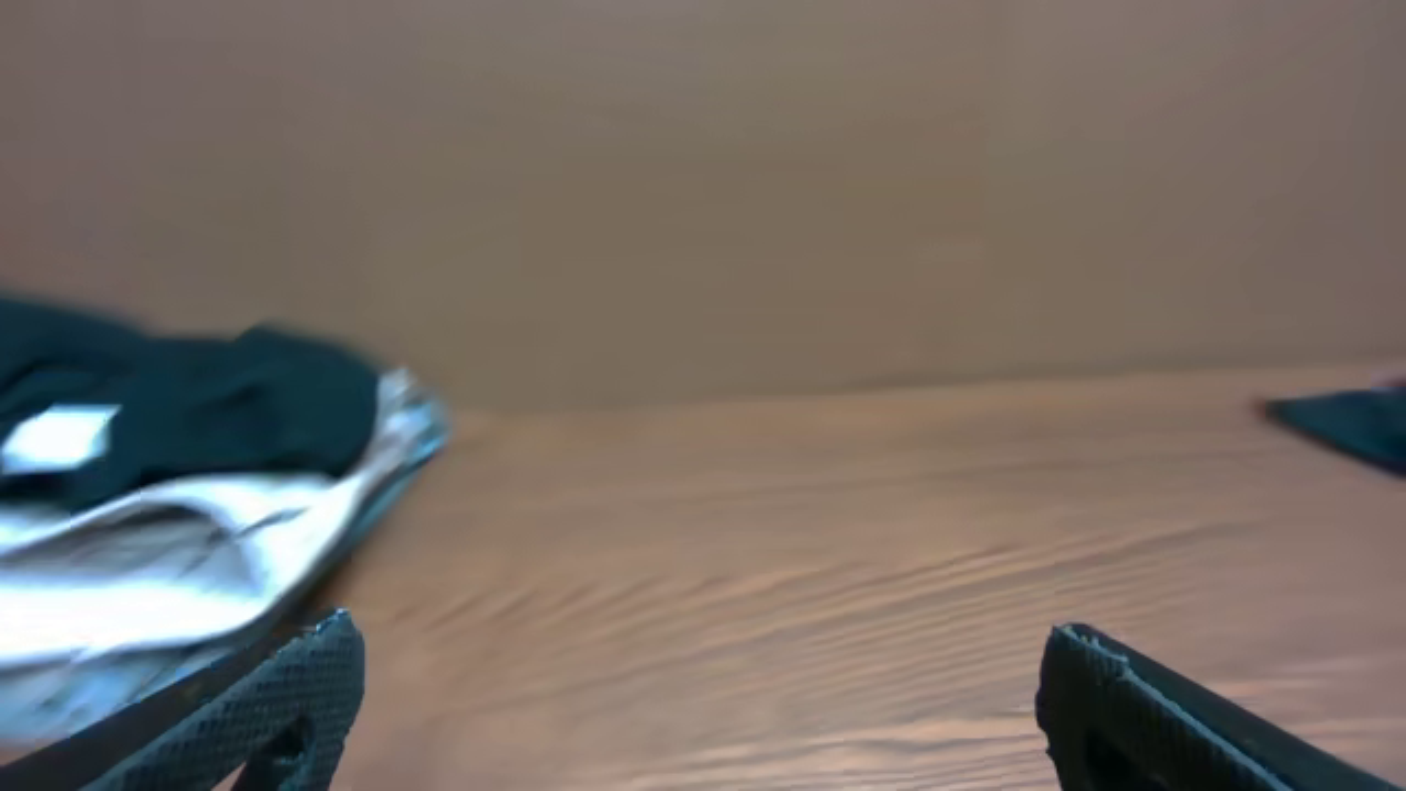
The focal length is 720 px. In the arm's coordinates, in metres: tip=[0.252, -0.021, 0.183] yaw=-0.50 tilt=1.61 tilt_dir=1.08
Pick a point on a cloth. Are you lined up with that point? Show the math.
Cloth: pixel (148, 581)
Going straight down, the gripper lands: below the picture
Gap right in the picture ≈ -0.246 m
Gap up in the picture ≈ 0.183 m
Picture right, in the arm's axes = (cos(yaw), sin(yaw)) = (cos(-0.50), sin(-0.50)) = (0.878, -0.479)
Picture up, in the arm's axes = (-sin(yaw), cos(yaw)) = (0.479, 0.878)
Move = gap right · picture right + gap up · picture up = -0.246 · (0.878, -0.479) + 0.183 · (0.479, 0.878) = (-0.128, 0.279) m
New position = tip + move = (0.252, -0.021) + (-0.128, 0.279) = (0.124, 0.258) m
Distance to move = √((-0.128)² + 0.279²) = 0.307 m
Lined up (within 0.02 m)? 0.307 ≥ 0.02, so no
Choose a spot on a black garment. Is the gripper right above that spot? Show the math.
Black garment: pixel (255, 403)
Going straight down, the gripper lands: below the picture
Gap right in the picture ≈ -0.237 m
Gap up in the picture ≈ 0.269 m
Picture right, in the arm's axes = (cos(yaw), sin(yaw)) = (cos(-0.50), sin(-0.50)) = (0.878, -0.479)
Picture up, in the arm's axes = (-sin(yaw), cos(yaw)) = (0.479, 0.878)
Move = gap right · picture right + gap up · picture up = -0.237 · (0.878, -0.479) + 0.269 · (0.479, 0.878) = (-0.079, 0.350) m
New position = tip + move = (0.252, -0.021) + (-0.079, 0.350) = (0.173, 0.329) m
Distance to move = √((-0.079)² + 0.350²) = 0.359 m
Lined up (within 0.02 m)? 0.359 ≥ 0.02, so no
